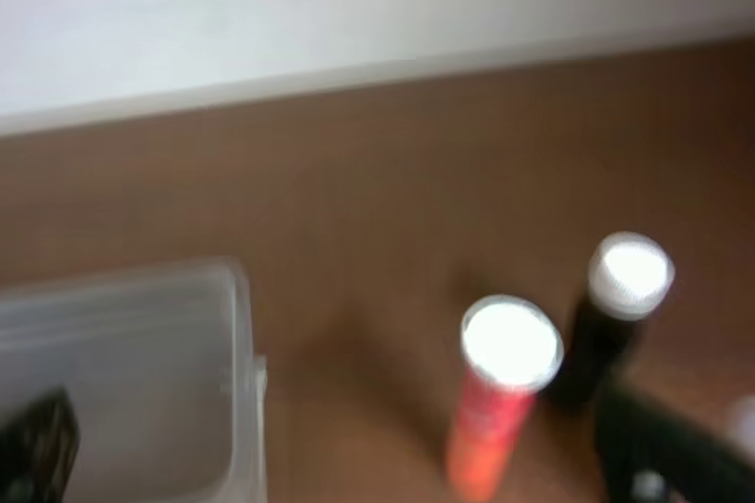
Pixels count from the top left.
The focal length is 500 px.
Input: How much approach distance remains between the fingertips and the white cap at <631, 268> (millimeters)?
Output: Depth-wise, along the approach, the white cap at <631, 268> lies in front of the fingers by 131 mm.
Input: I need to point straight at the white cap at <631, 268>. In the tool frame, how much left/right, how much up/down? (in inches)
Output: The in-plane displacement from the gripper axis to the white cap at <631, 268> amounts to 5.8 in to the right and 1.5 in down.
